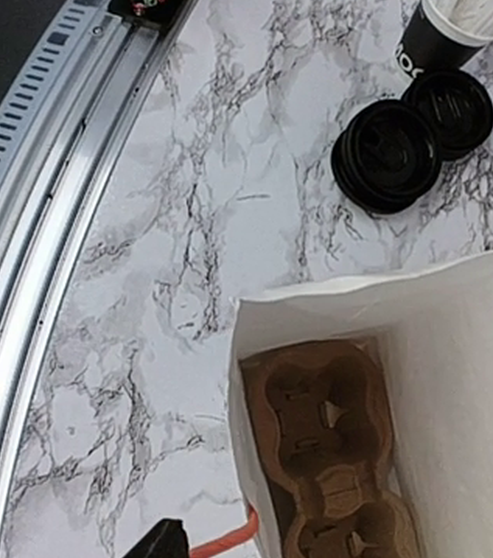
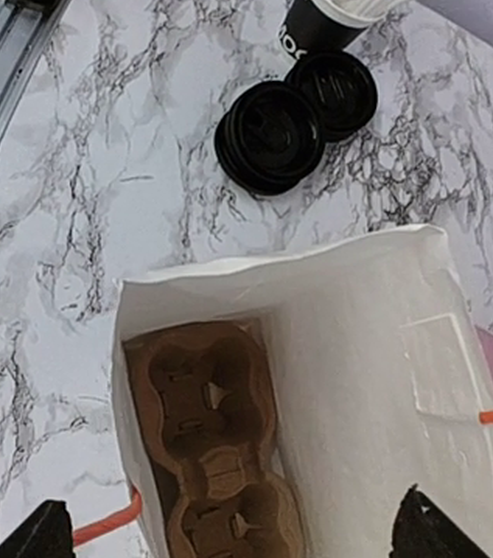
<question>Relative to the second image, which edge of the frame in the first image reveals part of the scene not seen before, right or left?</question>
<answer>left</answer>
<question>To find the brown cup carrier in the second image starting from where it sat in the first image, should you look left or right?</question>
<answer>left</answer>
